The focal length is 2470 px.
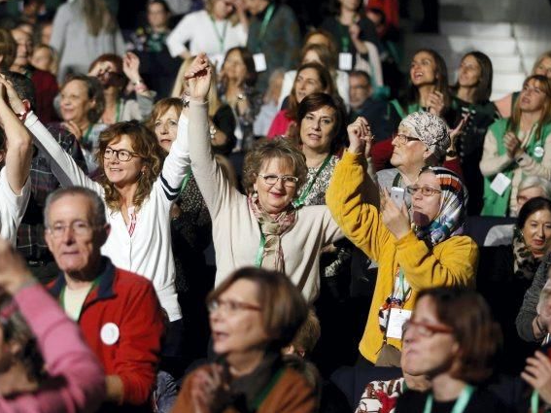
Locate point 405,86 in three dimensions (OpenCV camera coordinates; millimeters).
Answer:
(1063, -984, 20195)

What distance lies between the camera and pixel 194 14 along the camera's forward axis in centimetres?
2017

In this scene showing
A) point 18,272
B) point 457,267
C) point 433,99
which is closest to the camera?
point 18,272

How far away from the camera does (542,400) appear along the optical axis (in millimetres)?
7590

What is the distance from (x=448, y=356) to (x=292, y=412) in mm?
494

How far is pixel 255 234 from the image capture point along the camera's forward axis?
33.8 feet

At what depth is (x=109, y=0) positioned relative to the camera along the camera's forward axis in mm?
21294

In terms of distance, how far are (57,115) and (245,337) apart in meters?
9.62

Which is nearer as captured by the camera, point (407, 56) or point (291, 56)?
point (291, 56)

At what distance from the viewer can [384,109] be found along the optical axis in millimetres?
15895

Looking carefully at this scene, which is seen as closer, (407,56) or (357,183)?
(357,183)

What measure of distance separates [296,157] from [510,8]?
1301 cm

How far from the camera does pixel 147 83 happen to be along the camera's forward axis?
1952 centimetres

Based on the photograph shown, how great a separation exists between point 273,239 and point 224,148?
14.0ft

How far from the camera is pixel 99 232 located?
7523 millimetres

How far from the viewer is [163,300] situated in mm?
10349

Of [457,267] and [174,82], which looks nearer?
[457,267]

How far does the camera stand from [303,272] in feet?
34.0

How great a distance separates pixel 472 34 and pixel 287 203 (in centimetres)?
1270

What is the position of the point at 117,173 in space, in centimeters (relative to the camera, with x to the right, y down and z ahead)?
(-66, -14, 1026)

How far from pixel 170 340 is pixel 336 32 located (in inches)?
327

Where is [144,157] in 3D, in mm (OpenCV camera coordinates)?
(-549, -203, 10353)

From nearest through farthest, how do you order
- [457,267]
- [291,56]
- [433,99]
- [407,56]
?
[457,267] < [433,99] < [291,56] < [407,56]
